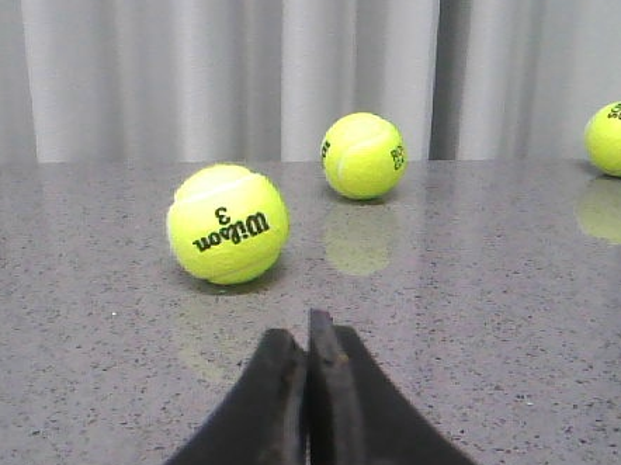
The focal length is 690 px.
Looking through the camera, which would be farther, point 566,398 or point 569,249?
point 569,249

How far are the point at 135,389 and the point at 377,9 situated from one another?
1.534 feet

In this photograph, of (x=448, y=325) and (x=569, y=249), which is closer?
(x=448, y=325)

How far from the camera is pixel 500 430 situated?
0.896 feet

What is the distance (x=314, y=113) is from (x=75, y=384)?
413mm

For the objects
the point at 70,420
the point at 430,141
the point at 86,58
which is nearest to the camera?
the point at 70,420

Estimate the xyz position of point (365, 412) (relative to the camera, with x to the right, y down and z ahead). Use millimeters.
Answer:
(7, 23, 89)

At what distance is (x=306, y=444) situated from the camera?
0.110 m

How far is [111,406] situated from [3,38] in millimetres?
463

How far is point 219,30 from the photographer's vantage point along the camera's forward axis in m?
0.628

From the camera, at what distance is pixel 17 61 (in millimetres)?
627

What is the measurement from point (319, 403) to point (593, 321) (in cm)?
29.1

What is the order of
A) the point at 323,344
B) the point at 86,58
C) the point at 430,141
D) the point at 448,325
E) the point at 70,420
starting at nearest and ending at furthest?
the point at 323,344 < the point at 70,420 < the point at 448,325 < the point at 86,58 < the point at 430,141

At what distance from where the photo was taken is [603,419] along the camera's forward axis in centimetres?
28.1

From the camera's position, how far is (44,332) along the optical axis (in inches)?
13.55

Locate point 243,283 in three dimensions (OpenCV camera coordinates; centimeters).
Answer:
(-3.9, 2.9, 39.9)

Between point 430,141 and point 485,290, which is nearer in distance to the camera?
point 485,290

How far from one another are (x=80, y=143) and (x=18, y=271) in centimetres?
27.0

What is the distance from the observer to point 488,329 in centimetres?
35.0

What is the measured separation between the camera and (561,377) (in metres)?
0.309

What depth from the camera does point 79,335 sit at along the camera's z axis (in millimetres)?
341

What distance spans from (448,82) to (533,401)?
44.4cm

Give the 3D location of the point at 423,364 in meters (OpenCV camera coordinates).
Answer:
(0.052, 0.060, 0.318)
